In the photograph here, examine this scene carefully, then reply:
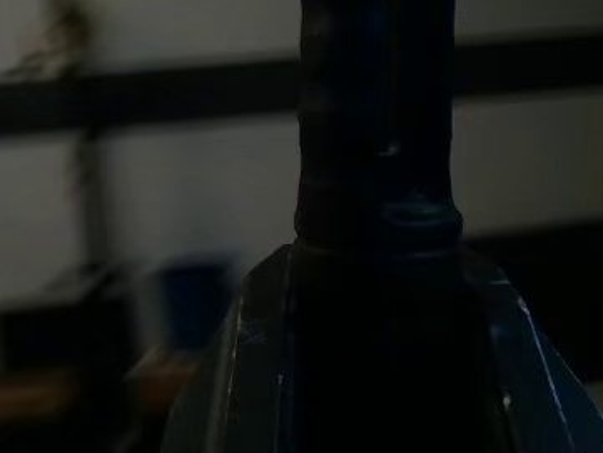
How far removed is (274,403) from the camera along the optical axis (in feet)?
0.215

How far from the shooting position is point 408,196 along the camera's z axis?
73 millimetres

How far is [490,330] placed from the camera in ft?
0.242

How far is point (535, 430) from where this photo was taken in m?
0.064

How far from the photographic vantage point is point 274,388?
0.219ft

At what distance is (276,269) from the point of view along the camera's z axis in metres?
0.083

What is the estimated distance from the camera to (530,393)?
0.218ft

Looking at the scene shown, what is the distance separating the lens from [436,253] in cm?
7.5

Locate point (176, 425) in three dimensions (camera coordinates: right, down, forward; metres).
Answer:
(-0.013, 0.020, 0.068)

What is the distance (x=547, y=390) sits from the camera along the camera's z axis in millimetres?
67
